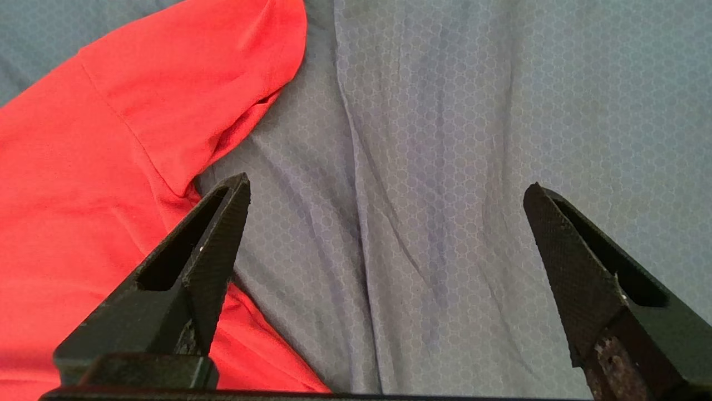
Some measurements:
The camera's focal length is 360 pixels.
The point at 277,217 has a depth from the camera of 23.4 cm.
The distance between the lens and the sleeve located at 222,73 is 22.6 cm.
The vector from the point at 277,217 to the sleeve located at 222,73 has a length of 9.8 cm.
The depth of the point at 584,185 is 21.2 cm.
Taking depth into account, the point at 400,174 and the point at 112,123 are 18.9 cm apart.
